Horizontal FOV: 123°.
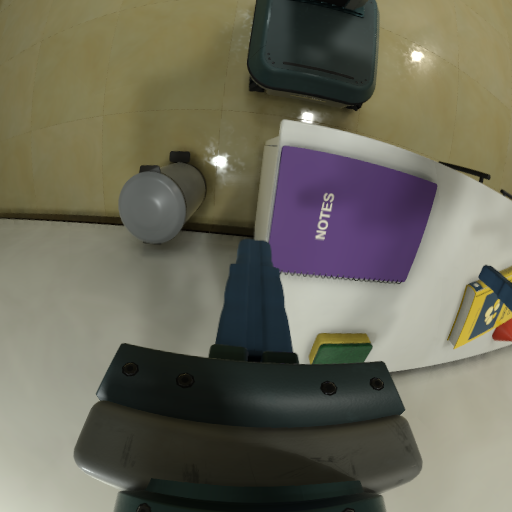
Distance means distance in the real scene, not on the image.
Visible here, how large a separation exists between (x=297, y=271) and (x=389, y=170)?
16.8 cm

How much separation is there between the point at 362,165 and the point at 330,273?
0.457 feet

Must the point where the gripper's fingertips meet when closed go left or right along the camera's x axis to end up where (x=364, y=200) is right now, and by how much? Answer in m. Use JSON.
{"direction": "right", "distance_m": 0.127}

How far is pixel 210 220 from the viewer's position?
1.109 meters

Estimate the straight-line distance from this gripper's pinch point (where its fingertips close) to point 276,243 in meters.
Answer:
0.112

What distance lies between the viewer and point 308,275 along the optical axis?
31.0 cm

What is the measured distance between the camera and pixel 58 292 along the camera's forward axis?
53.1cm

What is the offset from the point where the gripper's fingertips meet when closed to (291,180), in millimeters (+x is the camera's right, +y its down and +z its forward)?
(39, -77, 75)

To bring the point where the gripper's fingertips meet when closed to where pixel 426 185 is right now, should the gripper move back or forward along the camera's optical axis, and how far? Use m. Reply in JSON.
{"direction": "forward", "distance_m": 0.070}

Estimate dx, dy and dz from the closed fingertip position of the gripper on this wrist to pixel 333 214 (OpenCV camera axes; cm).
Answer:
(9.0, -4.4, 9.2)

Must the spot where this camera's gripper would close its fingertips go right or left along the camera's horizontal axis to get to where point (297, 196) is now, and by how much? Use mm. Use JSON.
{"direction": "right", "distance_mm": 47}

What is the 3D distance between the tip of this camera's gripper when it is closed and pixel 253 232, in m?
0.915

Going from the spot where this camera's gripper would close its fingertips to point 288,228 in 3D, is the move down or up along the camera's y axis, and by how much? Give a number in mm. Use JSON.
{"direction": "up", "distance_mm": 27}

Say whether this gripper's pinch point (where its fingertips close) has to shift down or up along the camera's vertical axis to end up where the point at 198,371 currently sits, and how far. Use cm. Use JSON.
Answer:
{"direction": "down", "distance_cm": 3.4}

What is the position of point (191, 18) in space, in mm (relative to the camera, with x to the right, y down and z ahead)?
(-289, -1064, 657)

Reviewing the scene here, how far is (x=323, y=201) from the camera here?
25.3 centimetres

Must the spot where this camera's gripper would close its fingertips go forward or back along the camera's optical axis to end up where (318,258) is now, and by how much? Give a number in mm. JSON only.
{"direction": "forward", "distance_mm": 117}

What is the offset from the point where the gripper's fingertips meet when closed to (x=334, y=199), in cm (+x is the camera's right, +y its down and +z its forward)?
(8.9, -5.9, 8.4)

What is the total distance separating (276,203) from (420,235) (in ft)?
0.668

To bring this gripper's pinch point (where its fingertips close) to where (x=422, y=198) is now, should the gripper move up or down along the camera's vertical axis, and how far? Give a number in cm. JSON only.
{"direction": "up", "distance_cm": 6.9}
